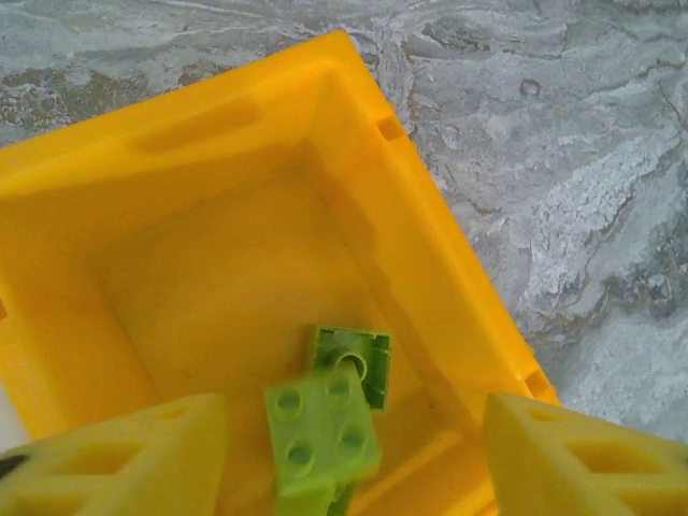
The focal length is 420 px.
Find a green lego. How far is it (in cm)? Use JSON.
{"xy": [326, 450], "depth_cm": 13.8}
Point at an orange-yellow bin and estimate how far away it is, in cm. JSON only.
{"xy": [249, 206], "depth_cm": 18.7}
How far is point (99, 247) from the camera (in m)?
0.162
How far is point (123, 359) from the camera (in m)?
0.146
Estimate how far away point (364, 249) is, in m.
0.180
